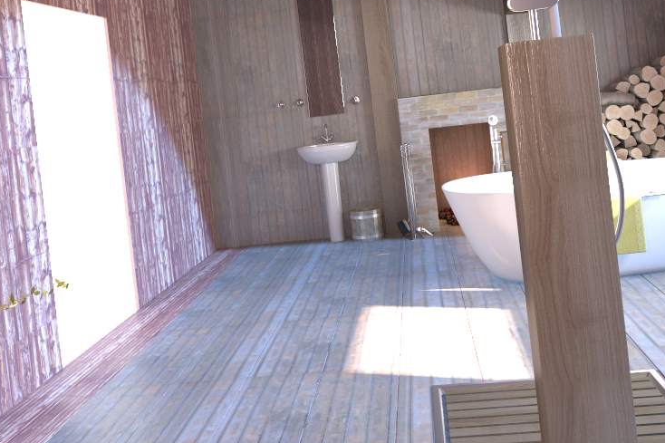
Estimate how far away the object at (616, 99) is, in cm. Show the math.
Endpoints: (600, 99), (636, 98)
Actual span ≈ 32.5 cm
Apparent span = √((636 − 600)² + (99 − 98)²) = 36 px
Focal length ≈ 800 px
Distance = focal length × actual span / apparent span = 800 × 32.5 / 36 = 722.2 cm
